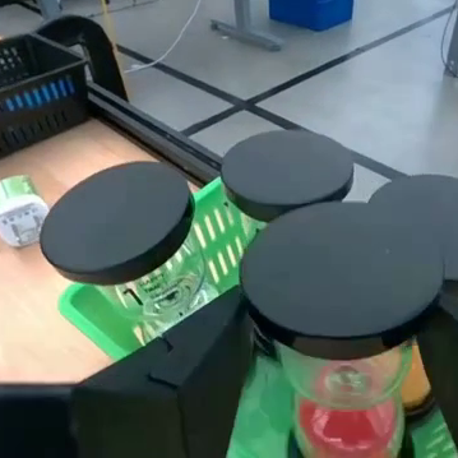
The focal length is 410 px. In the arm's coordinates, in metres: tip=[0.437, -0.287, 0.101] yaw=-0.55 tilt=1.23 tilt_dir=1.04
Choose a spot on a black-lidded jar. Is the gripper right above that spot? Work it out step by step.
Black-lidded jar: pixel (343, 274)
Where the gripper would land: (331, 301)
Error right in the picture ≈ 0.001 m
Error up in the picture ≈ -0.012 m (measured parallel to the ground, though from here the point appears above the landing spot)
Picture right, in the arm's axes = (cos(yaw), sin(yaw)) = (cos(-0.55), sin(-0.55)) = (0.853, -0.523)
Picture up, in the arm's axes = (-sin(yaw), cos(yaw)) = (0.523, 0.853)
Move = error right × picture right + error up × picture up = 0.001 × (0.853, -0.523) + (-0.012) × (0.523, 0.853) = (-0.005, -0.011) m
Target = tip + move = (0.437, -0.287) + (-0.005, -0.011) = (0.432, -0.298) m
Length of the move = √((-0.005)² + (-0.011)²) = 0.012 m
Lined up (within 0.02 m)? 0.012 < 0.02, so yes
